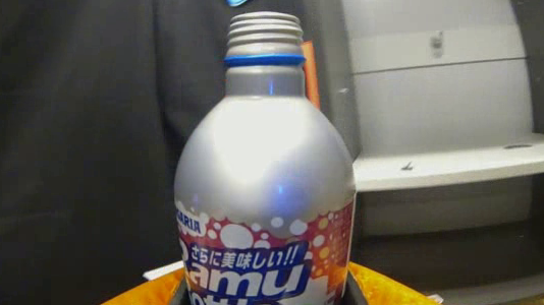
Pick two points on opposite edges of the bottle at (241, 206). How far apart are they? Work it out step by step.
Physical size: about 5.6 cm
Edges: (175, 206), (354, 206)
Apparent size = 354 - 175 = 179 px
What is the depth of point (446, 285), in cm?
33.8
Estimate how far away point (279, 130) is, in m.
0.095
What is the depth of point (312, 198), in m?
0.089
